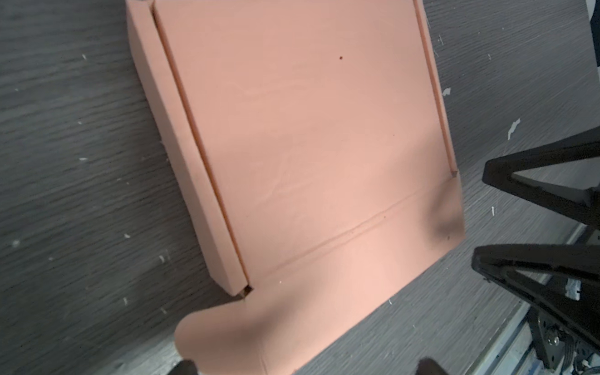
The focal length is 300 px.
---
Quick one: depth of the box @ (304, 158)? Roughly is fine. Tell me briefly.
It's 13 centimetres away.
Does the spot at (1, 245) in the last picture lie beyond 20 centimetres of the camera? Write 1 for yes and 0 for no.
0
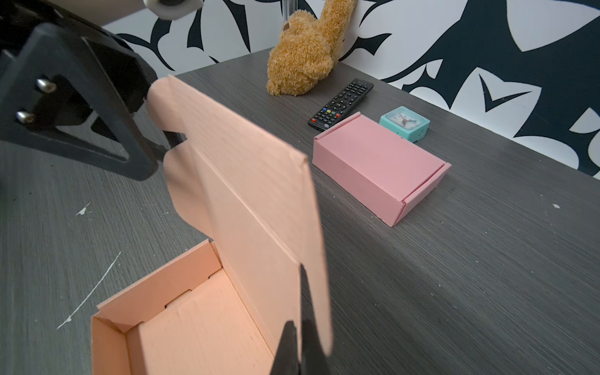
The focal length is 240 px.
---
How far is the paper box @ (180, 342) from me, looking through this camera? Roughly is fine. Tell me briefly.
Roughly 21 centimetres from the viewpoint.
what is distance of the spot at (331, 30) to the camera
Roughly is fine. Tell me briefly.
Maybe 49 centimetres.
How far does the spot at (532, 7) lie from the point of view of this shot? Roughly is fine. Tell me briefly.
37 centimetres, roughly.
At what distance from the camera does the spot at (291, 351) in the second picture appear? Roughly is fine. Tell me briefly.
That's 7 centimetres.
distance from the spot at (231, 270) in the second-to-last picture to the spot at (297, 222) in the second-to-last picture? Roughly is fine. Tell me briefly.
About 3 centimetres apart.
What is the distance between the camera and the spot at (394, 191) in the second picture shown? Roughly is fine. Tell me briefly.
28 centimetres or so.
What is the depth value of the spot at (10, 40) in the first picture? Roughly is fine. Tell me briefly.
It's about 12 centimetres away.
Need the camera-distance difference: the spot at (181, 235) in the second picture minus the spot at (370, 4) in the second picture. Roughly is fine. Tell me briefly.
Just about -28 centimetres.
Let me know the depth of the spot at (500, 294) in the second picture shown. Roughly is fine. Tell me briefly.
It's 24 centimetres away.
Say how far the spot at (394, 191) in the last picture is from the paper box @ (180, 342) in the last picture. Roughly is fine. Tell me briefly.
It's about 26 centimetres.
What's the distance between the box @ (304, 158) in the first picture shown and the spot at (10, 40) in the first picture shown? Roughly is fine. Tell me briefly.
Estimated: 12 centimetres.
